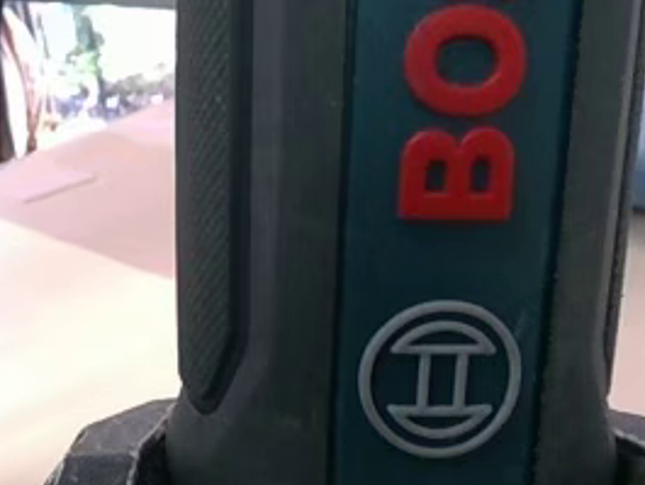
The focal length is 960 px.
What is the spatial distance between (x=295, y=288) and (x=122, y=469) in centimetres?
2.2

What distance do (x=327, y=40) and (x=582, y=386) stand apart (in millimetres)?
30

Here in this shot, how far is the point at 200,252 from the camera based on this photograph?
0.069m

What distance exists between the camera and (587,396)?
0.069m

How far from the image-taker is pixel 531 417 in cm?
6.7

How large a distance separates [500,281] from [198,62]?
0.084ft

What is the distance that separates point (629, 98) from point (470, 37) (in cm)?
1.3

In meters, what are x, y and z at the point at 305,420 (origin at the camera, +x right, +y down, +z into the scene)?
(-0.001, 0.013, 0.066)

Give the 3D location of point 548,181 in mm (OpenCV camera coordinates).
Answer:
(15, -4, 64)

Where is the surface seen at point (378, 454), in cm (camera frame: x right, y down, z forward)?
(0.4, 1.5, 6.6)

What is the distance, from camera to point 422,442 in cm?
6.6

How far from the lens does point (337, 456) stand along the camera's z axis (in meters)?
0.066

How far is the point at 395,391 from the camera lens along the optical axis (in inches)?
2.56

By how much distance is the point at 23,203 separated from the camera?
0.676 metres

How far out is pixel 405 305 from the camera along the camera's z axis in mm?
64

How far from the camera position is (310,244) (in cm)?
6.4

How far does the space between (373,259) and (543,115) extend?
0.014 m
